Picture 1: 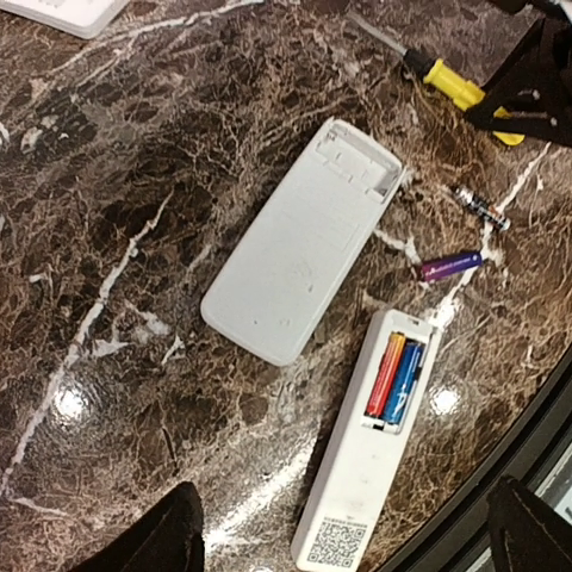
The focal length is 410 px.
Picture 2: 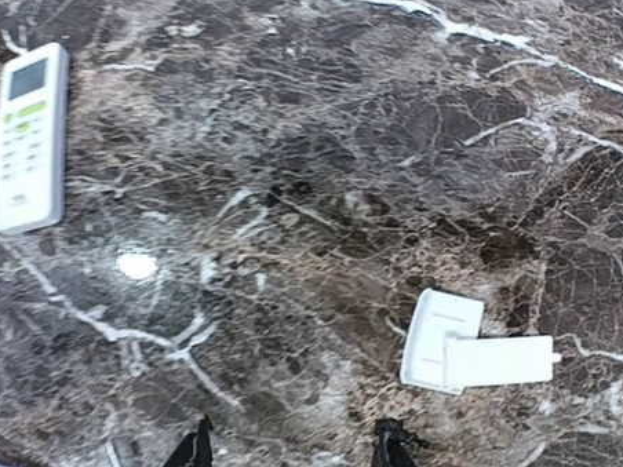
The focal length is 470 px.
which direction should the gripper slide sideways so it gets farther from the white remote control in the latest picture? right
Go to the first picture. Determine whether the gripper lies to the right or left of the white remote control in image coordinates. right
